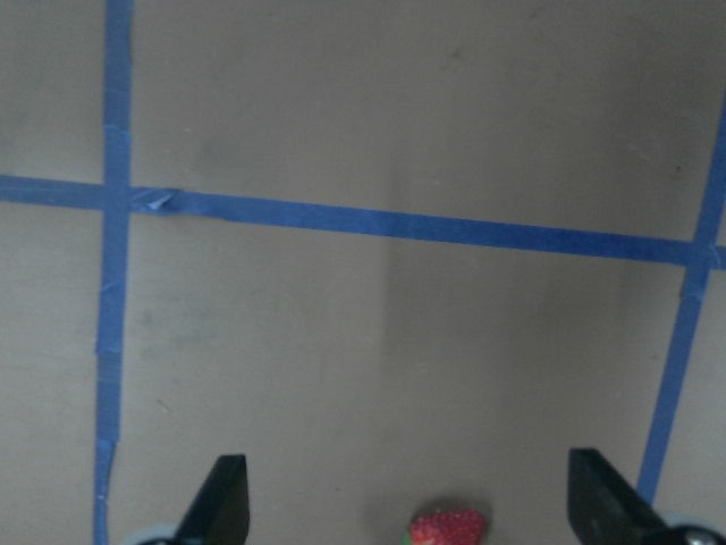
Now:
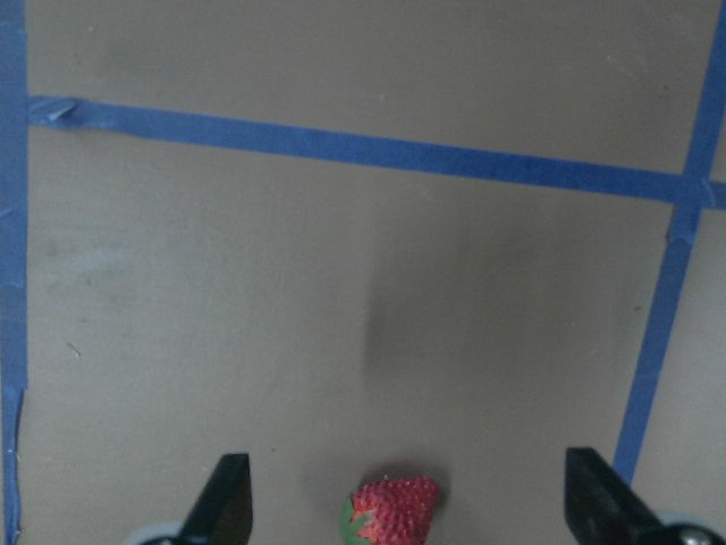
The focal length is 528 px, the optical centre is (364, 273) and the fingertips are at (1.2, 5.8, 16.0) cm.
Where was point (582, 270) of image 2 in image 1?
[607, 325]
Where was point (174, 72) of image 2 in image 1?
[259, 165]
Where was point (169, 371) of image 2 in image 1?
[247, 422]
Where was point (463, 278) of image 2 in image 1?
[505, 335]
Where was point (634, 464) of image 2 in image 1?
[653, 493]
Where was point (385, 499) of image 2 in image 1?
[440, 531]
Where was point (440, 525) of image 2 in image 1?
out of view
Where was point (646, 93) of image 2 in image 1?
[661, 174]
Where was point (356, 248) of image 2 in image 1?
[413, 310]
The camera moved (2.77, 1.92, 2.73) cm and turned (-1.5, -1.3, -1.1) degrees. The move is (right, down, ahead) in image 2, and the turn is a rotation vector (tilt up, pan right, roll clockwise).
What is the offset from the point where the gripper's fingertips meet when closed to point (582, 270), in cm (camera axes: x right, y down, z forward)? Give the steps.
In image 1: (607, 325)
Lens distortion: small
Without the rotation = (607, 325) rotated by (1.5, 1.3, 1.1) degrees = (620, 316)
Disparity in y = 316 − 270 = 46 px
Pixels from centre = 316 − 273 = 43 px
Depth = (focal length × move down − pixels from centre × move ahead) ÷ disparity = (528 × 1.92 − 43 × 2.73) ÷ 46 = (1013.76 − 117.39) ÷ 46 = 896.37 ÷ 46 = 19.5 cm
Right of the camera = (x − centre x) × depth ÷ focal length = (582 − 364) × 19.5 ÷ 528 = 8.1 cm
Down from the camera = (y − centre y) × depth ÷ focal length = (270 − 273) × 19.5 ÷ 528 = -0.1 cm
From the fingertips = (right, down, depth) − fingertips = (8.1, -0.1, 19.5) − (1.2, 5.8, 16.0) = (6.9, -5.9, 3.5) cm
Between the fingers? no
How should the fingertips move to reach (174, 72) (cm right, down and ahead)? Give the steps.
In image 1: (259, 165)
Lens distortion: small
Without the rotation = (259, 165) rotated by (1.5, 1.3, 1.1) degrees = (273, 149)
Disparity in x = 273 − 174 = 99 px
Pixels from centre = 273 − 364 = -91 px
Depth = (focal length × move right − pixels from centre × move ahead) ÷ disparity = (528 × 2.77 − (-91) × 2.73) ÷ 99 = (1462.56 − (-248.43)) ÷ 99 = 1710.99 ÷ 99 = 17.3 cm
Right of the camera = (x − centre x) × depth ÷ focal length = (174 − 364) × 17.3 ÷ 528 = -6.2 cm
Down from the camera = (y − centre y) × depth ÷ focal length = (72 − 273) × 17.3 ÷ 528 = -6.6 cm
From the fingertips = (right, down, depth) − fingertips = (-6.2, -6.6, 17.3) − (1.2, 5.8, 16.0) = (-7.4, -12.4, 1.3) cm
Between the fingers? no
